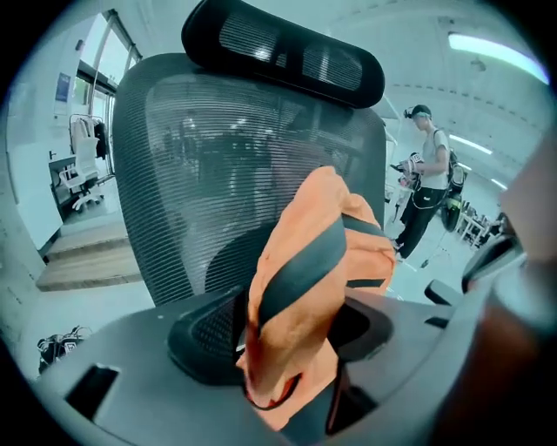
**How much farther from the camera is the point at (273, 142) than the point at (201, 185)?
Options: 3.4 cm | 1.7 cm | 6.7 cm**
3.4 cm

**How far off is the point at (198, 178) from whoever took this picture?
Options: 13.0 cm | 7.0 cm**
13.0 cm

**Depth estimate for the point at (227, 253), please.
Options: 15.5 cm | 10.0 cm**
15.5 cm

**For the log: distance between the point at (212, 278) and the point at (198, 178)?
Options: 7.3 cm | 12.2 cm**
12.2 cm

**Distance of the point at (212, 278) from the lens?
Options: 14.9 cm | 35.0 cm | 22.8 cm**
14.9 cm

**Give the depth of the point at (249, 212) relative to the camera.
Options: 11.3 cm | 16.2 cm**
16.2 cm

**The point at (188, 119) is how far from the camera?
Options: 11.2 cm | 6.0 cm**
11.2 cm

